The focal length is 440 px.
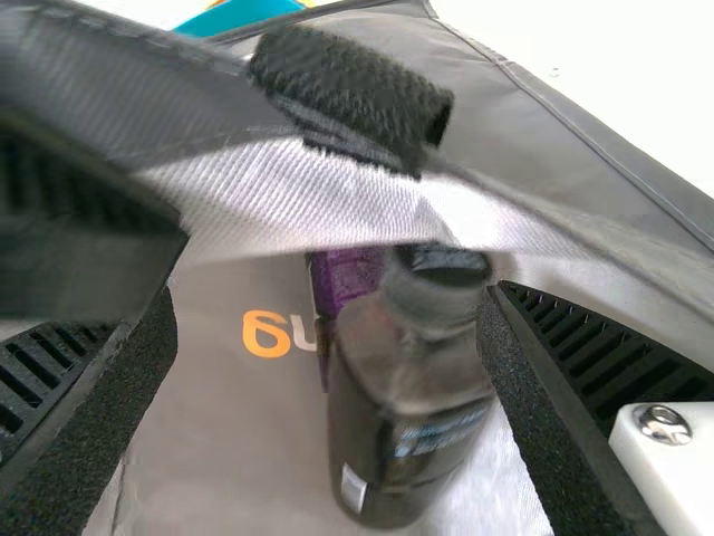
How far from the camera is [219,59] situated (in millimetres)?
79

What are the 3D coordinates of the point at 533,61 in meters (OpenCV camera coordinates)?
(0.172, -0.201, 0.426)

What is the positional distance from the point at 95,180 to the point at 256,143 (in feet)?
0.10

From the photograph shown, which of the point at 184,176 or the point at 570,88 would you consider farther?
the point at 570,88

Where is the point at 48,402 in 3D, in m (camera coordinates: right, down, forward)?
(-0.050, 0.022, 0.070)

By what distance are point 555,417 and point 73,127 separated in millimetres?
100

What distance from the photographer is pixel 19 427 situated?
66 millimetres

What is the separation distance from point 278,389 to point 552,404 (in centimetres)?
24.7

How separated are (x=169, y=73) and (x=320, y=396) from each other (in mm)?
248

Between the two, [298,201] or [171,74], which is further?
[298,201]

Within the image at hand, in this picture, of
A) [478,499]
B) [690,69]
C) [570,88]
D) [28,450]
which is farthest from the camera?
[570,88]

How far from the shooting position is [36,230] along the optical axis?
0.07 m

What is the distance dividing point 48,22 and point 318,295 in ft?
0.81

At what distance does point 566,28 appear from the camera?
1.264 ft

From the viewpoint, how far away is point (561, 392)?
0.07 meters

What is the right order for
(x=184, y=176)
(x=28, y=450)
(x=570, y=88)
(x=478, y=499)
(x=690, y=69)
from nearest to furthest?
(x=28, y=450) → (x=184, y=176) → (x=478, y=499) → (x=690, y=69) → (x=570, y=88)

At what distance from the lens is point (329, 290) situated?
30.0 cm

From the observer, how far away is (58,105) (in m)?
0.08

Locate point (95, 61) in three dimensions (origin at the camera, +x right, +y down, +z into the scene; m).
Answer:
(-0.046, -0.036, 0.077)

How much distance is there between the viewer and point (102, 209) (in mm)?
76

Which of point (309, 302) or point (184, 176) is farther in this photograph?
point (309, 302)

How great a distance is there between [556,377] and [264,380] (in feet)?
0.82

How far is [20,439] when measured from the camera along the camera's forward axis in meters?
0.06
